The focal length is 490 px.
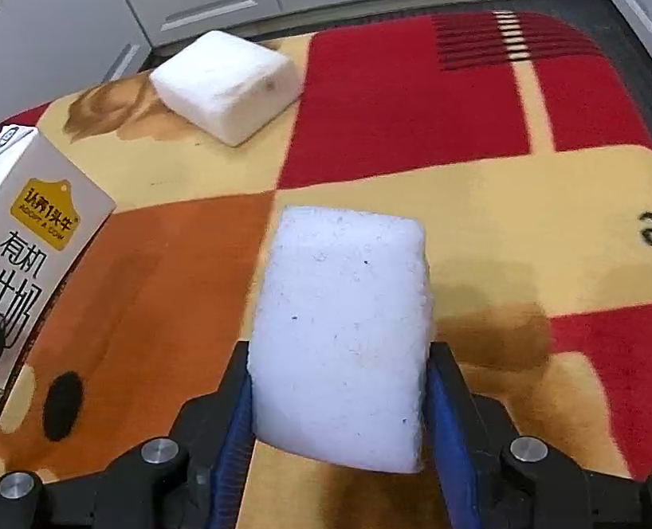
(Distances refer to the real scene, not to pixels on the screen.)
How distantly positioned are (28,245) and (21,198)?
0.016 meters

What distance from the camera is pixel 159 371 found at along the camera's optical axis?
0.666ft

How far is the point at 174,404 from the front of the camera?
0.631ft

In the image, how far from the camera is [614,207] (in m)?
0.185

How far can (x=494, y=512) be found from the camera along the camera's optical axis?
6.8 cm

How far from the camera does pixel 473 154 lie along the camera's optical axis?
0.730 feet

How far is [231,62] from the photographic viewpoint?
27.2cm

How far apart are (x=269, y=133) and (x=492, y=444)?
22.8 centimetres

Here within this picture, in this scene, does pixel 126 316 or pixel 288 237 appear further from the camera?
pixel 126 316

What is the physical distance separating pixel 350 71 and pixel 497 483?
26.5 cm

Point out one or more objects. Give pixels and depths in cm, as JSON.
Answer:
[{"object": "white foam block", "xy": [345, 337], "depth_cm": 9.8}]

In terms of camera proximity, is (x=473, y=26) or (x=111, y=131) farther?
(x=111, y=131)

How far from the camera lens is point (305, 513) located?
15.6cm

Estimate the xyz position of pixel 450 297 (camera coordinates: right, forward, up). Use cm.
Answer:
(4.8, 18.6, -1.3)

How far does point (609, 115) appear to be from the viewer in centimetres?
21.2

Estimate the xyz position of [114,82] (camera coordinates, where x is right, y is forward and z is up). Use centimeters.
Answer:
(-18.4, 37.6, 15.5)

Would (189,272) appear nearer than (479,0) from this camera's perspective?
Yes

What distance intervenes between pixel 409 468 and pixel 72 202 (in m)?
0.139
